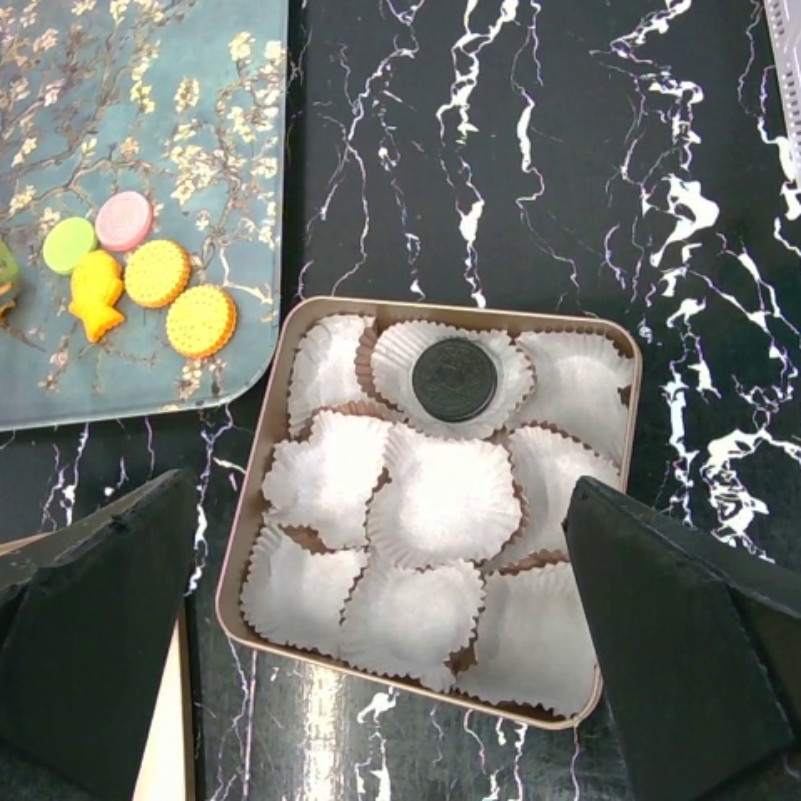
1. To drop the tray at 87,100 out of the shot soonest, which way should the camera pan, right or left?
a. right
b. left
a
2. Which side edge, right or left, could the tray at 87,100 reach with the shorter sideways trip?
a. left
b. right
a
